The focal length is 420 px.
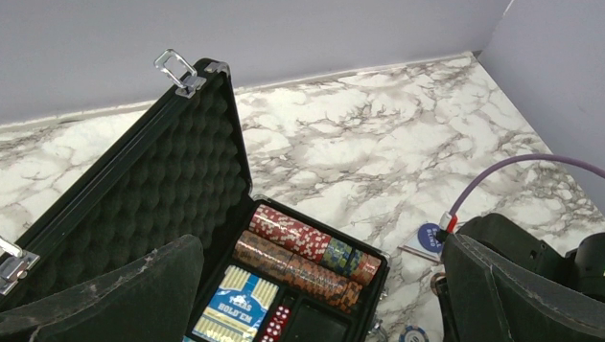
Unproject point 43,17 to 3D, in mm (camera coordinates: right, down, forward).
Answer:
(-300, -178, 523)

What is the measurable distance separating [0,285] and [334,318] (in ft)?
1.157

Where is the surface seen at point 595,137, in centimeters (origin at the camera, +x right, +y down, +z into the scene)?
(54.8, -6.4, 72.2)

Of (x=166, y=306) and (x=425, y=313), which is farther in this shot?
(x=425, y=313)

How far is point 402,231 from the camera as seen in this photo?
0.614 m

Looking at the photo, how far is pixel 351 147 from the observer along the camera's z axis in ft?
2.273

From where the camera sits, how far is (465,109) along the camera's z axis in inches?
31.35

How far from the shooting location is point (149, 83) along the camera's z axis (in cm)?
65.4

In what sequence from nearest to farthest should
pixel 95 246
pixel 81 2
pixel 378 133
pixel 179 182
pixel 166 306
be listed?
pixel 166 306 < pixel 95 246 < pixel 179 182 < pixel 81 2 < pixel 378 133

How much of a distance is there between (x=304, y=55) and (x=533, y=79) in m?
0.485

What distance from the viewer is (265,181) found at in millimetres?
628

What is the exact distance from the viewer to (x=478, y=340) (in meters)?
0.109

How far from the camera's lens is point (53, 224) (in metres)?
0.298

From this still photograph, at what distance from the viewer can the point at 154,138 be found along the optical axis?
353mm

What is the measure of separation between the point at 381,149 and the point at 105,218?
1.527ft

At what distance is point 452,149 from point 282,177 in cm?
31.6

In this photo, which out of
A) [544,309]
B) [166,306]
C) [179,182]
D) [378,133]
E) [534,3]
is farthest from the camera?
[534,3]

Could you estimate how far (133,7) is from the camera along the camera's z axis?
21.71 inches

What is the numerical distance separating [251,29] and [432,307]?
0.484 metres

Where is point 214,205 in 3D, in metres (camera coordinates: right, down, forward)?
(-0.102, 0.041, 0.501)

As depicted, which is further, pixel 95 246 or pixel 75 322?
pixel 95 246

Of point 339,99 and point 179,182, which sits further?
point 339,99

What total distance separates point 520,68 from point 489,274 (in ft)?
2.922
